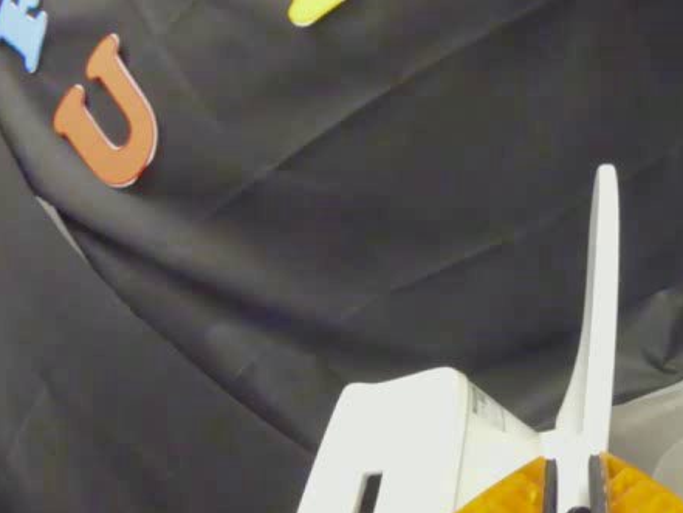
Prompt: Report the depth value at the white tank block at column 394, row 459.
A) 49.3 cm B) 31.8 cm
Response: A

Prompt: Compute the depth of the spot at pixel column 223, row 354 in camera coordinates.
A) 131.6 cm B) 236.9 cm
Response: A

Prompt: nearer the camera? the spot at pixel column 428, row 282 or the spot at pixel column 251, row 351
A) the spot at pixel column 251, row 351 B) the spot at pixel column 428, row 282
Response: B

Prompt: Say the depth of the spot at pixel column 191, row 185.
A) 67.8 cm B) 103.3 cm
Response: B

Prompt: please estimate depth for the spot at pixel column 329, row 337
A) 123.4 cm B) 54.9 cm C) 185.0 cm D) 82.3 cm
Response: A

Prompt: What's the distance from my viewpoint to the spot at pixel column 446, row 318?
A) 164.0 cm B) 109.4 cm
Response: B

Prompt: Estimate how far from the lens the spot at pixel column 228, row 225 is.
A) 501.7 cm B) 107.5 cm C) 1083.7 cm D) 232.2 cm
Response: B

